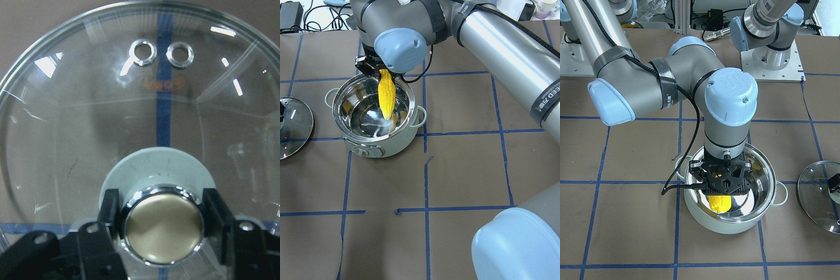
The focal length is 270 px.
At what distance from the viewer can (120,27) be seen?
0.582 ft

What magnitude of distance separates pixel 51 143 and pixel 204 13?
0.450 ft

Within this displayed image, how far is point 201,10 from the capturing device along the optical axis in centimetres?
17.3

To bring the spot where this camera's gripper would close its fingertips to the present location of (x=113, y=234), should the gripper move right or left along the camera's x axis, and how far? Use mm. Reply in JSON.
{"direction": "left", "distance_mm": 25}

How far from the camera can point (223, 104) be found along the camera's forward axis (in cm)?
19.0

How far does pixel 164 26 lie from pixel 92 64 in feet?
0.174

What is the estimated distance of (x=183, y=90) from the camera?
18.8 cm

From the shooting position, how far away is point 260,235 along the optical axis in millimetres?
104

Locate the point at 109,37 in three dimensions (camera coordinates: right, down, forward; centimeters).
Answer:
(-2.0, -6.7, 17.9)

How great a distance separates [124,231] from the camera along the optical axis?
0.436ft

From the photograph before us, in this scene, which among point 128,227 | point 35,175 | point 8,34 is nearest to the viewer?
point 128,227

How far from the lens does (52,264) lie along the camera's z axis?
10.0 cm

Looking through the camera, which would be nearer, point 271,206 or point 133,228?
point 133,228

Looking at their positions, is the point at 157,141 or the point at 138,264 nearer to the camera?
the point at 157,141

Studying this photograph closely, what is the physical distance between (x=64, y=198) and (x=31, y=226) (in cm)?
3.8

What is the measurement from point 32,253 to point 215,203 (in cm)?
8.4

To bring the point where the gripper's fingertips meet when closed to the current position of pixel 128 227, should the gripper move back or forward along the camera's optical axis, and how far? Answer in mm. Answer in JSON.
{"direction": "back", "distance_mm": 27}

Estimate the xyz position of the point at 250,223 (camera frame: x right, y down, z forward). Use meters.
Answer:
(0.045, 0.034, 0.112)

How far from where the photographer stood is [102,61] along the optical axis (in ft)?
0.603

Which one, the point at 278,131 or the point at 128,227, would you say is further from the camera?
the point at 278,131

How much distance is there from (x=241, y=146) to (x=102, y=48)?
119 mm

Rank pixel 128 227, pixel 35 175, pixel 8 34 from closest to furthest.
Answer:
pixel 128 227 < pixel 8 34 < pixel 35 175

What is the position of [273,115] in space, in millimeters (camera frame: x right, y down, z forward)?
(94, -17, 192)

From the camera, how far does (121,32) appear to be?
0.586 feet

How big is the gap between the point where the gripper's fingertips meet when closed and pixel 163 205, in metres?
0.029

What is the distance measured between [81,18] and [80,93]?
0.158 ft

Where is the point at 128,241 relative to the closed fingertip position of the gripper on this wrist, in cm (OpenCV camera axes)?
(-1.8, 1.1, -2.7)
